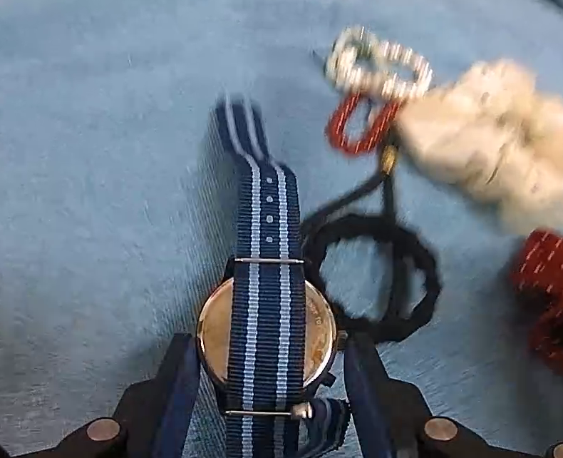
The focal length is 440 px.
(1) How much deeper does the blue cloth at x=28, y=153 sit in the image than the watch at x=267, y=337? I need it in meters. Roughly is fine.
Solution: 0.05 m.
(2) Give an estimate of the distance between the blue cloth at x=28, y=153 and the watch at x=267, y=337. I need it in meters. Roughly is fine.
Solution: 0.13 m.
(3) camera to point x=254, y=186 distance pls
I need it in meters. Roughly is fine.
Solution: 0.15 m.
(4) Are the camera and point x=122, y=103 separated by more than 0.4 m?
Solution: No.
